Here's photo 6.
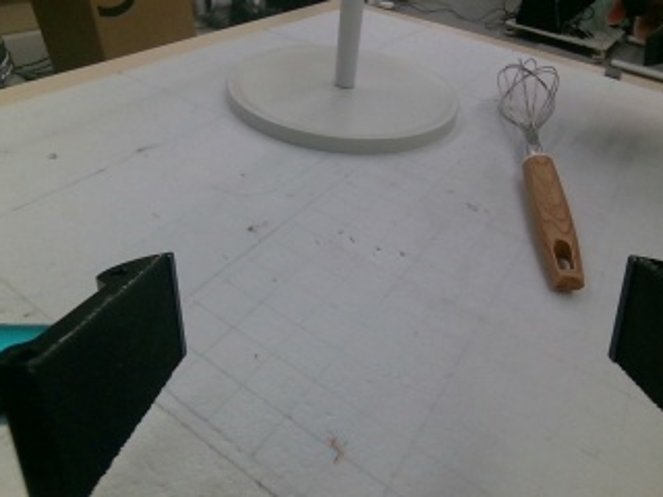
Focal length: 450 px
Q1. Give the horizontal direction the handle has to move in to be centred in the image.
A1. left

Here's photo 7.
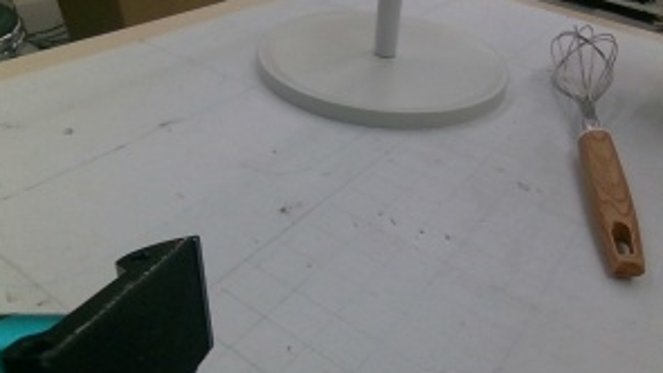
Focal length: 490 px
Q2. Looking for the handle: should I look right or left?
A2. right

